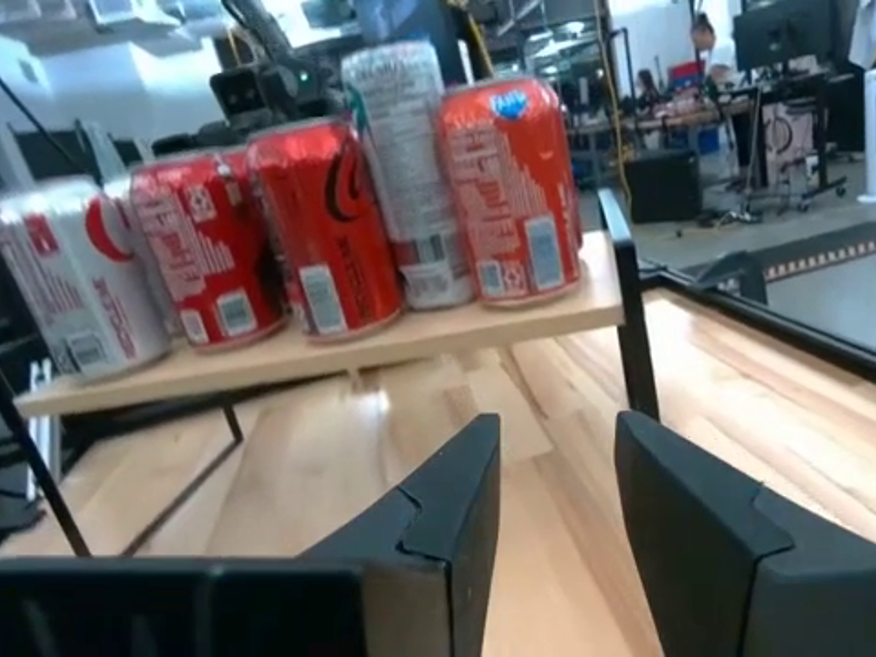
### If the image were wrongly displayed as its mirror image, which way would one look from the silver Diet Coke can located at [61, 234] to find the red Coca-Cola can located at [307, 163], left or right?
Left.

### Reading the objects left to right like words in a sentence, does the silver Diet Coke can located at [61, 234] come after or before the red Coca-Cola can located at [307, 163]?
Before.

